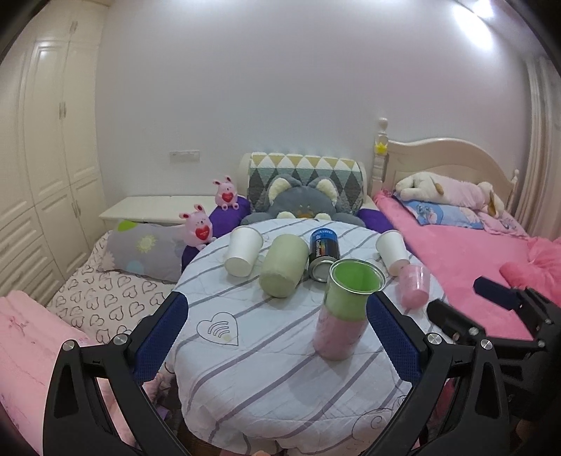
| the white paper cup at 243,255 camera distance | 38.6 centimeters. |
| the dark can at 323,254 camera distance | 38.3 centimeters. |
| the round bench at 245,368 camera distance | 23.8 centimeters. |
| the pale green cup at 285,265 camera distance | 34.9 centimeters. |
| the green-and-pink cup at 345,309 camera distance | 21.1 centimeters. |
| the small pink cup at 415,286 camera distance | 30.5 centimeters. |
